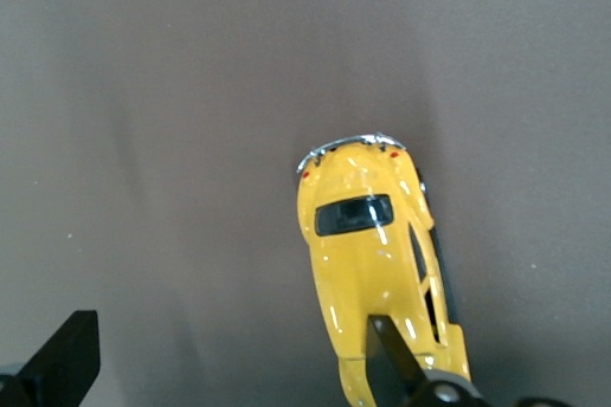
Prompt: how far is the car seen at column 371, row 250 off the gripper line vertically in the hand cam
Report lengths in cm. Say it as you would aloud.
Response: Up: three centimetres.

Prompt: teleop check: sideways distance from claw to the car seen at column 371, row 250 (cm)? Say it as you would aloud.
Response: Right: five centimetres.

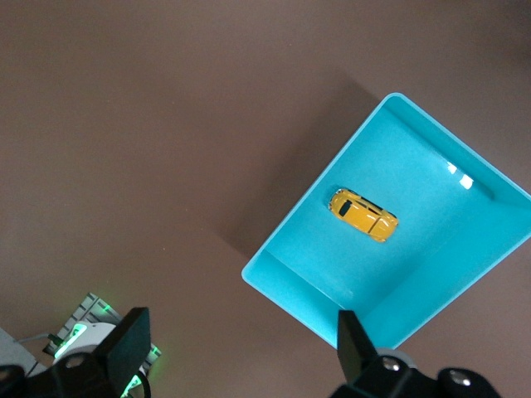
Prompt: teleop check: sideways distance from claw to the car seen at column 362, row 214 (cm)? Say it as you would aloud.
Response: Right: fifteen centimetres.

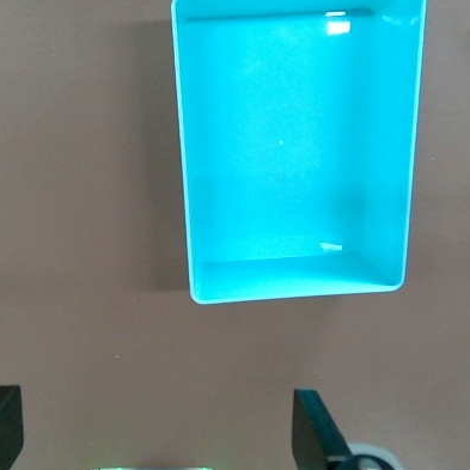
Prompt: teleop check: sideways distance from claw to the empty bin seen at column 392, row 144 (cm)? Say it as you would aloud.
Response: Right: twenty-four centimetres.

